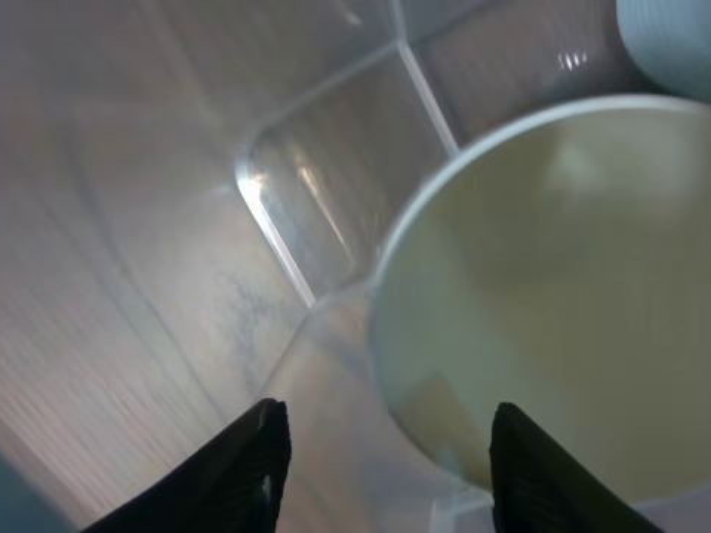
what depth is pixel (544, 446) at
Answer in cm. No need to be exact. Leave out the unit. 7
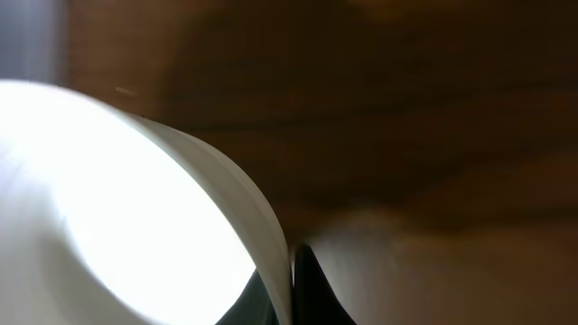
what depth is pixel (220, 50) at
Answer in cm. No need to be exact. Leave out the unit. 12
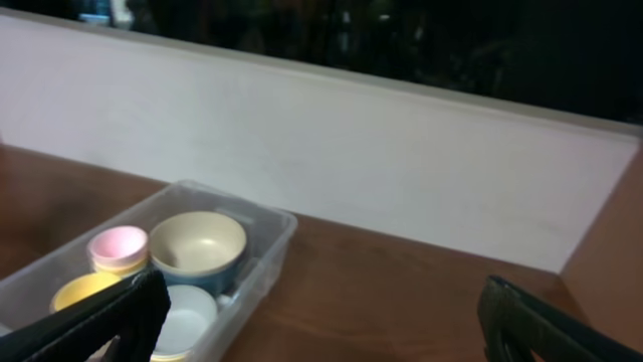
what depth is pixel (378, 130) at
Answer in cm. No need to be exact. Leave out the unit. 75
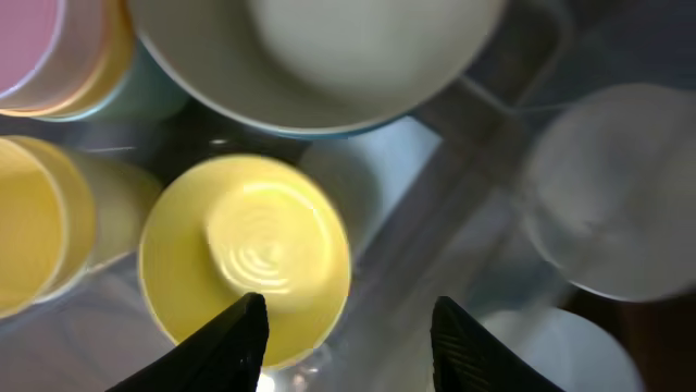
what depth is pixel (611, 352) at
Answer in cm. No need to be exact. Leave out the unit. 23
